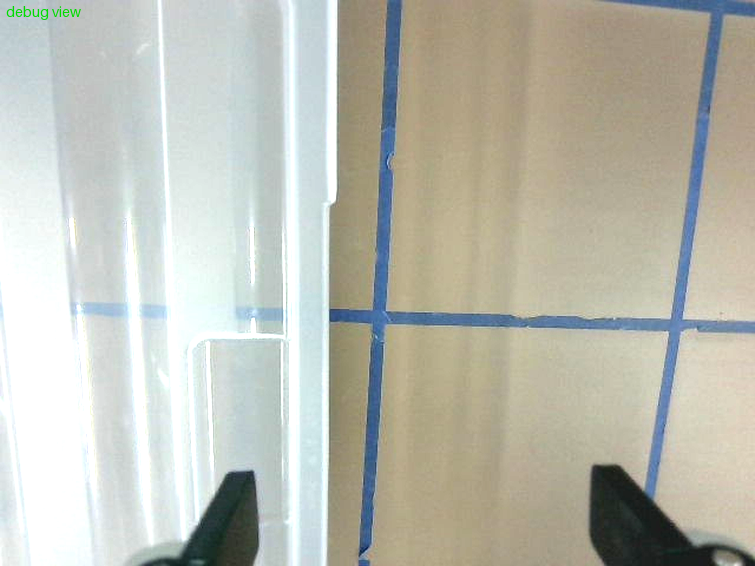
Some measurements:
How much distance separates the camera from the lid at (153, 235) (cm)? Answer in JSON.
{"result_cm": 38.7}
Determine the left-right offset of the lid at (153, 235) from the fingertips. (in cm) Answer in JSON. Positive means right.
{"right_cm": -17.2}
